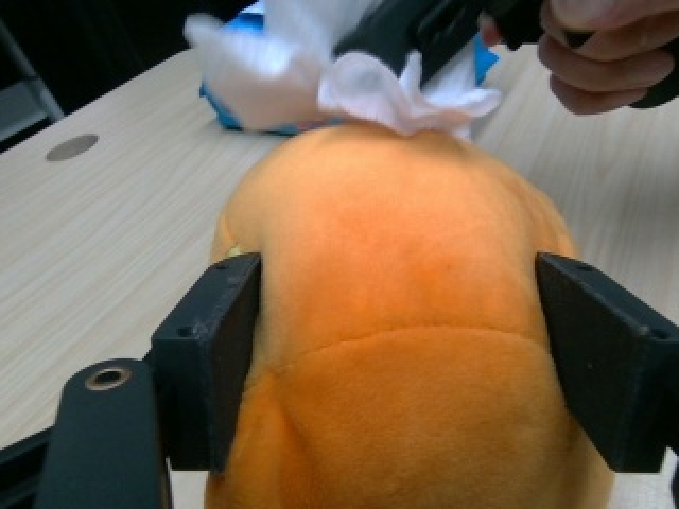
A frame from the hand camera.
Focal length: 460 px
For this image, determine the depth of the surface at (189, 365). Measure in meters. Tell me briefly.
It's 0.065 m away.

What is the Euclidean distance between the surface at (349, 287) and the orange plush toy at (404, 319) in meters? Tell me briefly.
Approximately 0.011 m.

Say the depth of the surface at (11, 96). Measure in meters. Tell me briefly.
I'd estimate 1.726 m.

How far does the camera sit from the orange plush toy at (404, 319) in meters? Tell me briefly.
About 0.076 m from the camera.

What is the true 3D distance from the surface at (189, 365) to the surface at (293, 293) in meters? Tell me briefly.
0.024 m or so.

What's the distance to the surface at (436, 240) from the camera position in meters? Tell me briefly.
About 0.084 m.

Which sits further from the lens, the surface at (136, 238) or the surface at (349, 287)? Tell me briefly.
The surface at (136, 238) lies farther out.

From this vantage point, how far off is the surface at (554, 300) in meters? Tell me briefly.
Looks like 0.085 m.

